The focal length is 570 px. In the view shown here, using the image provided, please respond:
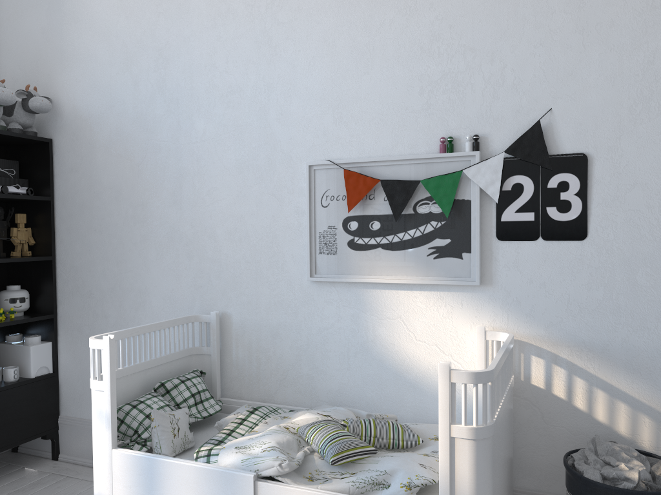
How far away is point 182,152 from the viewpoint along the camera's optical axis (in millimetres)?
2640

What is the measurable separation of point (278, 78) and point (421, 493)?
67.0 inches

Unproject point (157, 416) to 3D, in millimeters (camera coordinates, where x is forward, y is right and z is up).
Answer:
(2010, -608, -578)

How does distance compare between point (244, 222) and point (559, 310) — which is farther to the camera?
point (244, 222)

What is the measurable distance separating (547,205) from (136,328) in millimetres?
1611

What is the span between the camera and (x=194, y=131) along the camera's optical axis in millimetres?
2610

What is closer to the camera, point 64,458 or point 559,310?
point 559,310

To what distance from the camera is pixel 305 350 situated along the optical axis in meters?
2.43

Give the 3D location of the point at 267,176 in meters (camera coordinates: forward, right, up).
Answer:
(2.47, -0.27, 0.33)

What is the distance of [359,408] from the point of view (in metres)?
2.34

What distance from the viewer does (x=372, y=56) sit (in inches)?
89.1

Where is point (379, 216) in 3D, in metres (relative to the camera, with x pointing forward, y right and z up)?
(2.25, 0.19, 0.14)

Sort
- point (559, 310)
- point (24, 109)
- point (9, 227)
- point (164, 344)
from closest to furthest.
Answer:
point (559, 310), point (164, 344), point (24, 109), point (9, 227)

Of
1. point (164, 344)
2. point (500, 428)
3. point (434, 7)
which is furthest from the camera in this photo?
point (164, 344)

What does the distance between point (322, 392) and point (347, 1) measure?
1602mm

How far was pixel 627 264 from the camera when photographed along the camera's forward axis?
6.35ft

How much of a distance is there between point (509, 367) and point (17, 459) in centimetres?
259

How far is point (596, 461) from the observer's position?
1780 mm

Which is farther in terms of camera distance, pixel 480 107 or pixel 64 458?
pixel 64 458

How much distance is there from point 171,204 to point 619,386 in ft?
6.54

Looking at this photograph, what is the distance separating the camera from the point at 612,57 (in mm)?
1931

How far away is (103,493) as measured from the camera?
6.58 feet

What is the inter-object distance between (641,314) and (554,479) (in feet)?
2.18
